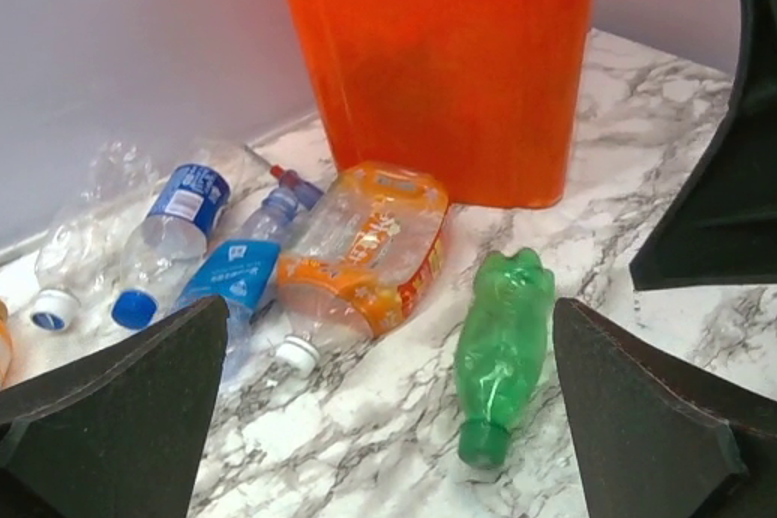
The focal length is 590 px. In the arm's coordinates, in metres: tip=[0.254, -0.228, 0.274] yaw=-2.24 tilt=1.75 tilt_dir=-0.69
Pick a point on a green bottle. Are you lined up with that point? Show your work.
Green bottle: at (503, 343)
Going straight down, the gripper lands: below the image
Gap right in the image ≈ 0.047 m
Gap up in the image ≈ 0.145 m
Image right, in the arm's axes = (cos(yaw), sin(yaw)) = (cos(-2.24), sin(-2.24)) = (-0.620, -0.784)
Image up, in the arm's axes = (-sin(yaw), cos(yaw)) = (0.784, -0.620)
Move = gap right × image right + gap up × image up = 0.047 × (-0.620, -0.784) + 0.145 × (0.784, -0.620) = (0.085, -0.127) m
New position = tip + move = (0.254, -0.228) + (0.085, -0.127) = (0.339, -0.355) m
Length of the move = √(0.085² + (-0.127)²) = 0.153 m
Lined up (within 0.02 m)? 0.153 ≥ 0.02, so no
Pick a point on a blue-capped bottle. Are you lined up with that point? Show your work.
Blue-capped bottle: at (165, 248)
Going straight down, the gripper lands: below the image
Gap right in the image ≈ -0.234 m
Gap up in the image ≈ 0.291 m
Image right, in the arm's axes = (cos(yaw), sin(yaw)) = (cos(-2.24), sin(-2.24)) = (-0.620, -0.784)
Image up, in the arm's axes = (-sin(yaw), cos(yaw)) = (0.784, -0.620)
Move = gap right × image right + gap up × image up = -0.234 × (-0.620, -0.784) + 0.291 × (0.784, -0.620) = (0.373, 0.003) m
New position = tip + move = (0.254, -0.228) + (0.373, 0.003) = (0.627, -0.225) m
Length of the move = √(0.373² + 0.003²) = 0.373 m
Lined up (within 0.02 m)? 0.373 ≥ 0.02, so no
